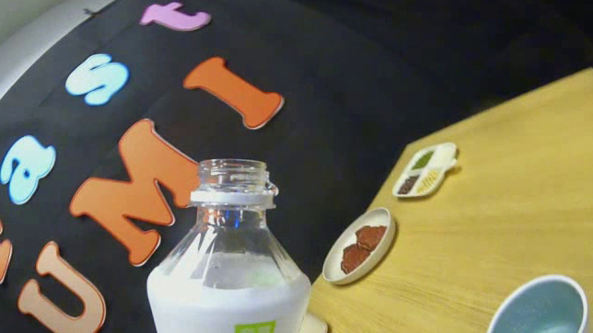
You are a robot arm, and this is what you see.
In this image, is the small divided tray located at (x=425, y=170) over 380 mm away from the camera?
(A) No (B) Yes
B
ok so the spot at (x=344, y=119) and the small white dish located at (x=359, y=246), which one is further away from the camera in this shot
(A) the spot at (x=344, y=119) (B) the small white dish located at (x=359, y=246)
A
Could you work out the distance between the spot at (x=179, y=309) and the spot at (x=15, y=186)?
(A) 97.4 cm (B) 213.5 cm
A
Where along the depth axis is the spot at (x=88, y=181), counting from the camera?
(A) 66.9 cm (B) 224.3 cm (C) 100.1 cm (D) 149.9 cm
A
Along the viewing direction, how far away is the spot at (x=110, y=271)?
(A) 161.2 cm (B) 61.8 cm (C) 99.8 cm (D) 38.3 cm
B
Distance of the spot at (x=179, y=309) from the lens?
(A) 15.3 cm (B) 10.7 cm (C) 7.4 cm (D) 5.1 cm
C
